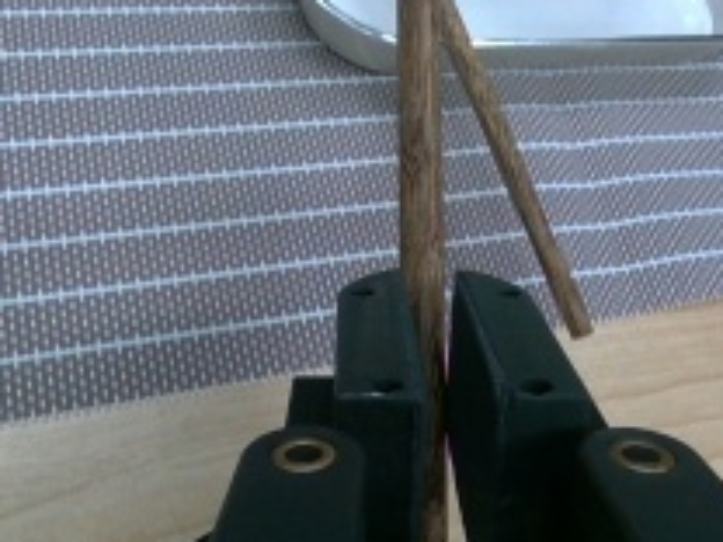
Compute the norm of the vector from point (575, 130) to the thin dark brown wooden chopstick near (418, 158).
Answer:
11.8 cm
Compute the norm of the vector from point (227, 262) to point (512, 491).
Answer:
10.3 cm
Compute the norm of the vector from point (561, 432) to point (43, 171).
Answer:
13.2 cm
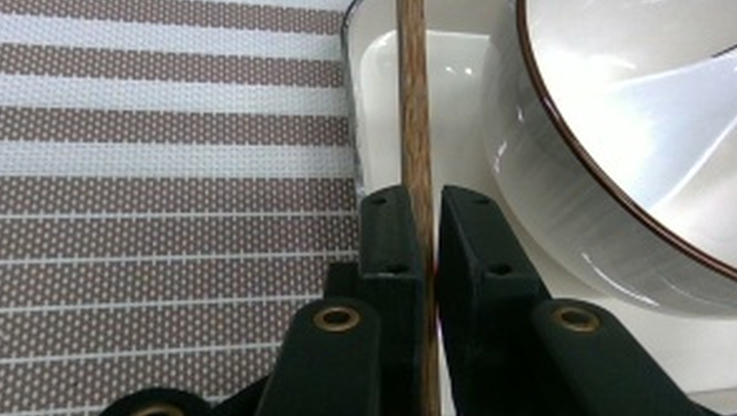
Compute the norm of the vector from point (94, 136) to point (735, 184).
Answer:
20.0 cm
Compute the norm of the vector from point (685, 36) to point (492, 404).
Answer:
14.6 cm
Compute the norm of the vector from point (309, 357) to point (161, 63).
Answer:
13.7 cm
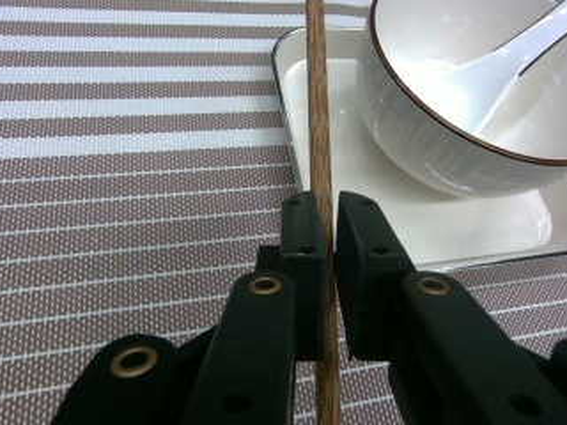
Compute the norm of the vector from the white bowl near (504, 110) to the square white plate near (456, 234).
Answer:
7.3 cm
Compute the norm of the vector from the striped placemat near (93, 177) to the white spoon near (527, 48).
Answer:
21.2 cm
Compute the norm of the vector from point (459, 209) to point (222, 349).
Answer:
17.4 cm
